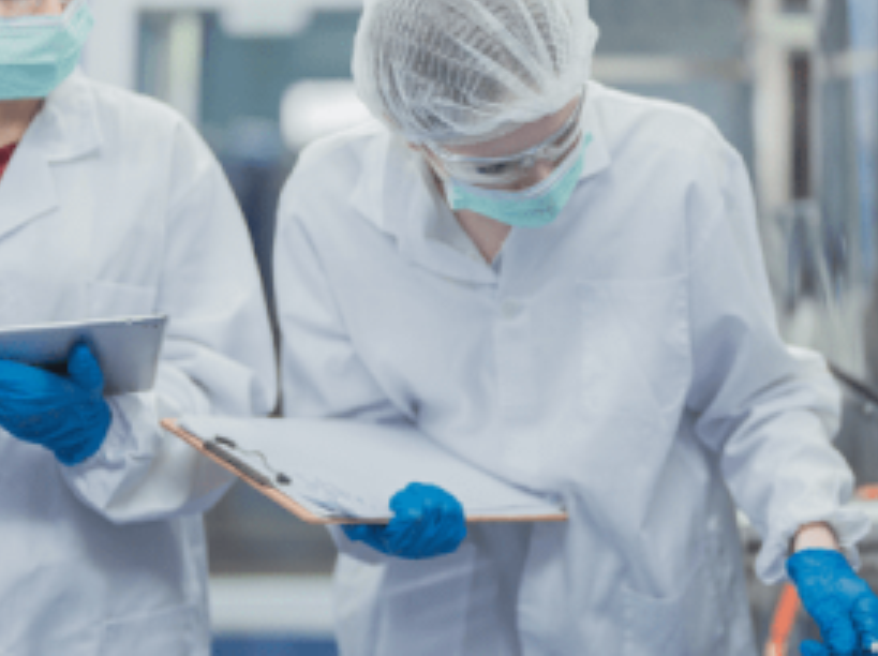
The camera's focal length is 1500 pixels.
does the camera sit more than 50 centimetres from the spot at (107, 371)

yes

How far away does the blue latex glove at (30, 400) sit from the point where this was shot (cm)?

approx. 113 centimetres

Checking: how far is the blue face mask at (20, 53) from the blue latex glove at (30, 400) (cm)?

approx. 29 centimetres

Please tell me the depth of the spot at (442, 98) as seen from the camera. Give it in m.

approx. 1.11 metres

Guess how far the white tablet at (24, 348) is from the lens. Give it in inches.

approx. 44 inches

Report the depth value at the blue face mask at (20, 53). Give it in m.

approx. 1.23 metres

